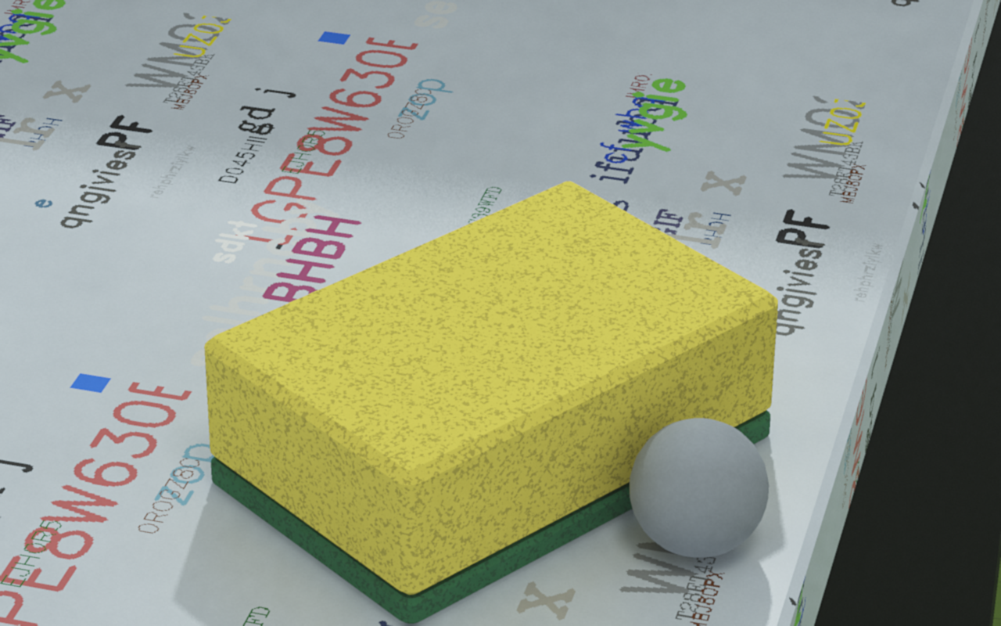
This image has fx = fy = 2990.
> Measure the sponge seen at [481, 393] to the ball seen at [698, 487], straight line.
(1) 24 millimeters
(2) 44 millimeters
(2) 44 millimeters
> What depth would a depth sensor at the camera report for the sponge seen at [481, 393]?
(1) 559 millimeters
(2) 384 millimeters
(1) 559 millimeters
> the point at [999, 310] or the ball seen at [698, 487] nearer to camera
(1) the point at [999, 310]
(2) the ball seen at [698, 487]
(2) the ball seen at [698, 487]
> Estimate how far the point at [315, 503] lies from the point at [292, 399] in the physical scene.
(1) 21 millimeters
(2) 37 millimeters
(1) 21 millimeters
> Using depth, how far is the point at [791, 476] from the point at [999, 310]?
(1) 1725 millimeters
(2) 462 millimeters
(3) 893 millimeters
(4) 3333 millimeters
(2) 462 millimeters
